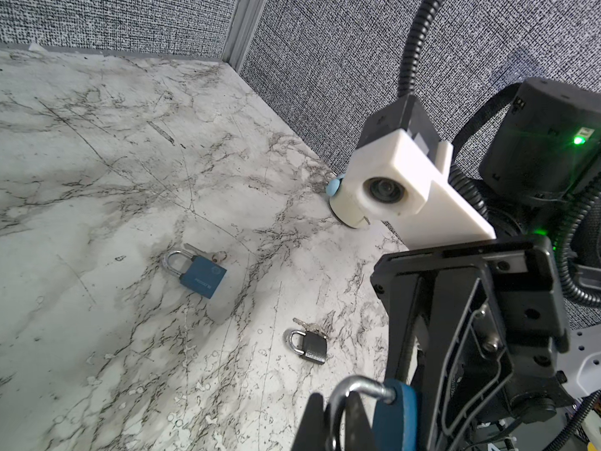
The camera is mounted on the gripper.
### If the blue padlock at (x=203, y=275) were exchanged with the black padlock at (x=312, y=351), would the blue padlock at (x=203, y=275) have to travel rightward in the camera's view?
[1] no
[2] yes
2

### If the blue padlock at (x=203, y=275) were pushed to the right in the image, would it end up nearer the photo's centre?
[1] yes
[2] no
1

